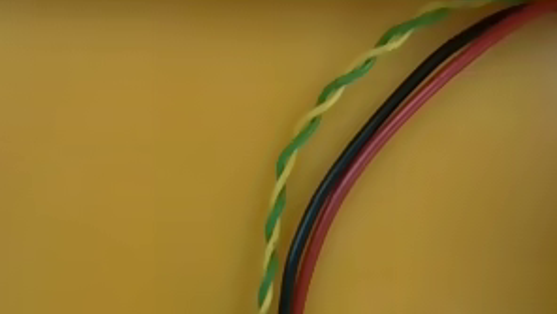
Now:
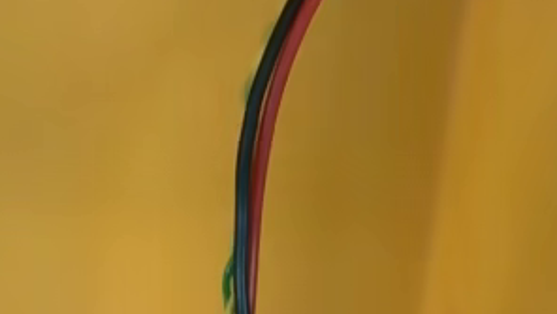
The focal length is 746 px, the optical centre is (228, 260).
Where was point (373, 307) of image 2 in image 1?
out of view
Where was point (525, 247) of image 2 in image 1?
out of view
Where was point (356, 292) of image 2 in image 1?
out of view
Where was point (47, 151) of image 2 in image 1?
out of view
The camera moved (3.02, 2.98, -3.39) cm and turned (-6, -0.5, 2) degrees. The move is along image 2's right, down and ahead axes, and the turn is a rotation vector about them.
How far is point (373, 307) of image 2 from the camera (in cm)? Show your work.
In image 1: out of view, so can't triangulate
Depth by eye ≈ 16.1 cm
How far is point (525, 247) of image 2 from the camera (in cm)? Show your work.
In image 1: out of view, so can't triangulate
Depth by eye ≈ 11.6 cm
